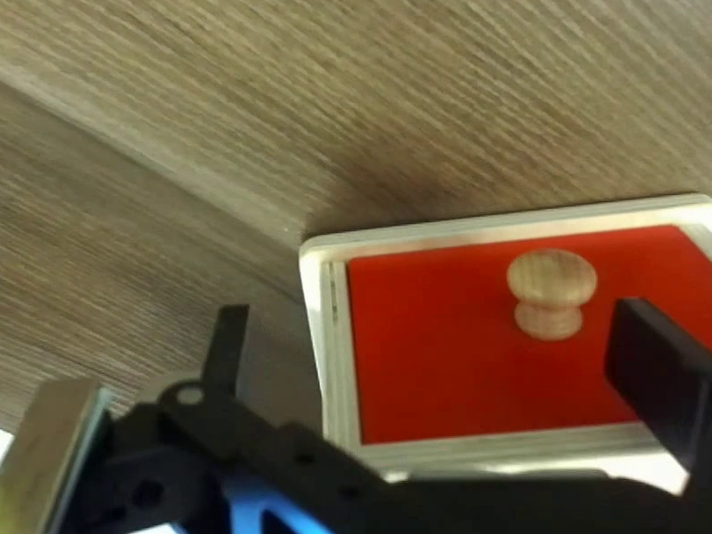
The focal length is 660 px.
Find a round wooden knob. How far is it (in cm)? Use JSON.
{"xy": [551, 277], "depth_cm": 19.6}
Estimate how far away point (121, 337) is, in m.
0.28
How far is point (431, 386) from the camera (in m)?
0.18
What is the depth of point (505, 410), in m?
0.17
